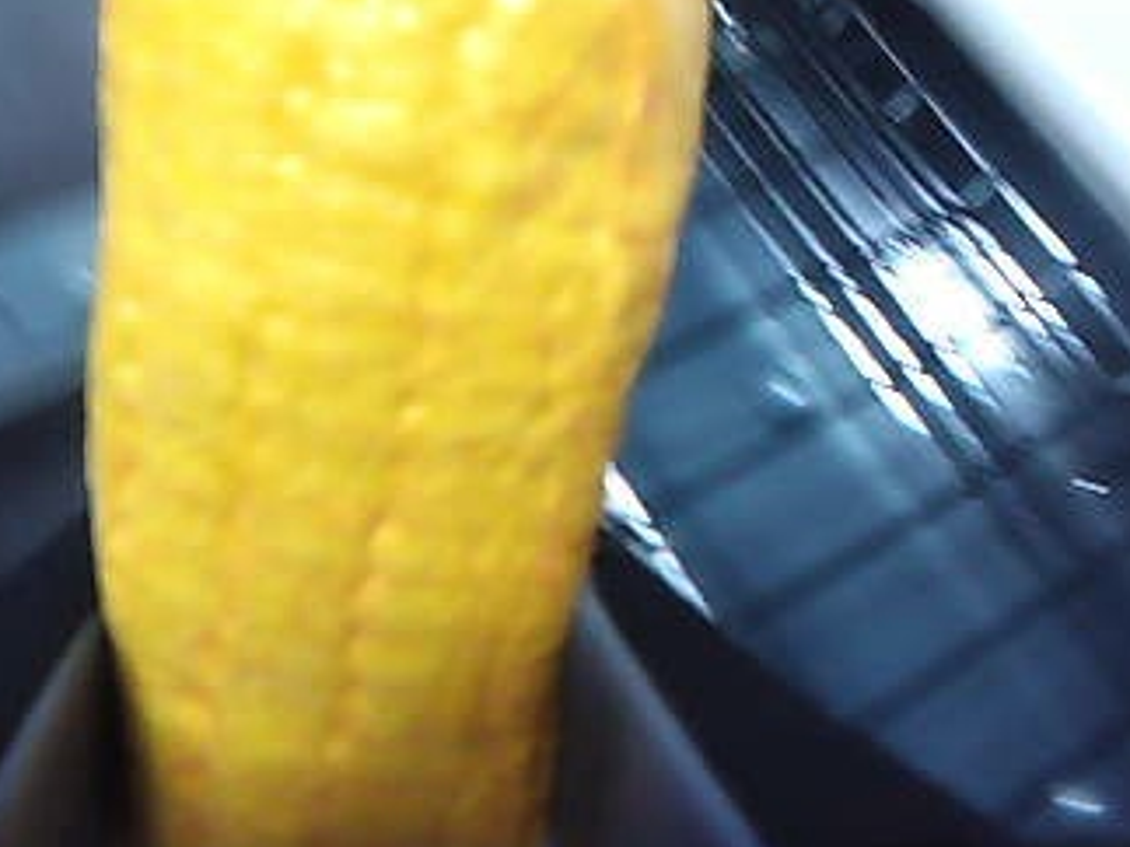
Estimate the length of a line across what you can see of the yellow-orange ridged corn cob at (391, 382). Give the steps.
Actual size ≈ 3.3 cm
Opposite edges: (87, 372), (629, 390)
Apparent size = √((629 - 87)² + (390 - 372)²) = 542 px
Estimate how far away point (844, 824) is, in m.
0.08
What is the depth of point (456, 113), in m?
0.08
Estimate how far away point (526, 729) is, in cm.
10.5
